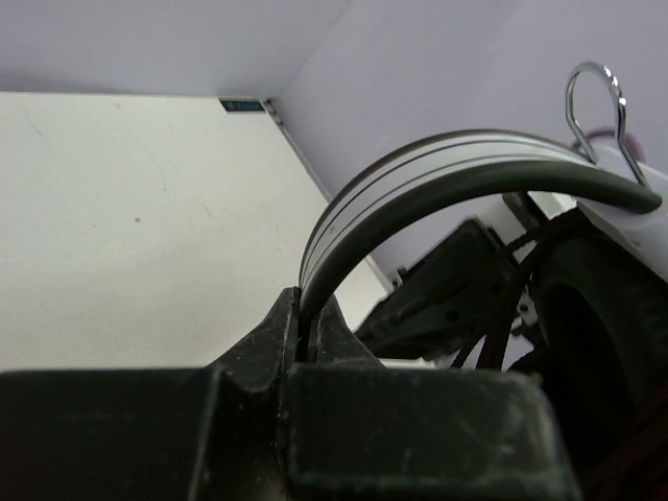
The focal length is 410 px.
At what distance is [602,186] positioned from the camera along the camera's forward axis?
0.332 feet

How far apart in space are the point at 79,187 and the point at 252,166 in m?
0.299

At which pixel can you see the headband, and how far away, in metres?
[438, 184], 0.100 metres

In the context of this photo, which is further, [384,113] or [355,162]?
[355,162]

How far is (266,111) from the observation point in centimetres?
86.2

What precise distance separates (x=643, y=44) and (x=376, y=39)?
0.412 metres

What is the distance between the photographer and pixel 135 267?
51.5 cm

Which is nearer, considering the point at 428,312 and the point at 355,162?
the point at 428,312

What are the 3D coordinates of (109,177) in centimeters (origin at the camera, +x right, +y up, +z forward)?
(-29.4, 10.4, 55.1)

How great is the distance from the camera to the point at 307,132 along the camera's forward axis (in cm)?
90.0

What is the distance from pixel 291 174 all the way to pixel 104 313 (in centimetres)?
45.1

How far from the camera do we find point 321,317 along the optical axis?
0.113m

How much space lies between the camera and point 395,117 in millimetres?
778

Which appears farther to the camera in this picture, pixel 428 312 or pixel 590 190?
pixel 428 312

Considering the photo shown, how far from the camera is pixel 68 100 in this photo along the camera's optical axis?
568mm

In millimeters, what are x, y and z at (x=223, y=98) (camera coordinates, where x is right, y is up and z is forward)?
(-198, 301, 788)

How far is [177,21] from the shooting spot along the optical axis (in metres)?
0.580

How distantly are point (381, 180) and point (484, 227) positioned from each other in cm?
16.8
